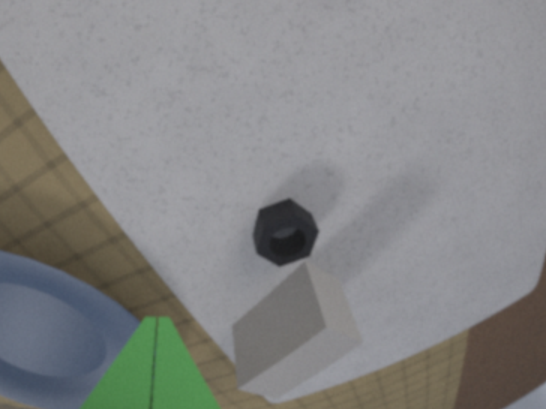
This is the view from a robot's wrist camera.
(1) Along the viewing direction, how far away is the spot at column 242, row 14?
Solution: 146 mm
(2) So how far away from us is the block seen at column 293, row 333 in this picture?
Solution: 207 mm
(3) How far does the camera sit from the nut seen at column 290, row 243?
Solution: 214 mm
(4) Given the plate seen at column 17, row 324 and the spot at column 243, row 59, return the one farther from the camera.
Solution: the plate seen at column 17, row 324
(5) Which is closer: the spot at column 308, row 35, the spot at column 221, row 186?
Solution: the spot at column 308, row 35
